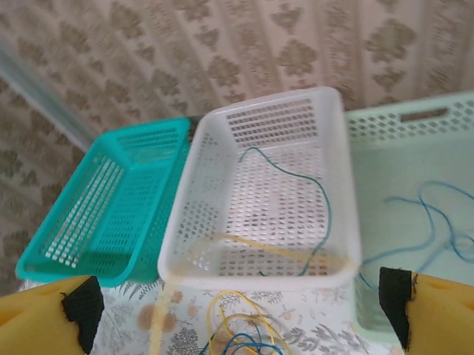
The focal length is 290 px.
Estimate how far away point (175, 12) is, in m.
0.477
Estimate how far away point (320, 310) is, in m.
0.388
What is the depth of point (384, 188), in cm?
45.8
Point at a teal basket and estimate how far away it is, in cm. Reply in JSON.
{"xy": [104, 225], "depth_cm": 63.6}
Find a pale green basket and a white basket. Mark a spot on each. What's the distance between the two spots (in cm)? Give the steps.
Pale green basket: pixel (407, 144), depth ~ 48.8 cm
White basket: pixel (246, 199), depth ~ 54.3 cm
Gap across the image ~ 29.0 cm
Depth gap = 54.3 - 48.8 = 5.5 cm
Straight-line distance = sqrt(gap across the image**2 + depth gap**2) = sqrt(29.0**2 + 5.5**2) = 29.5 cm
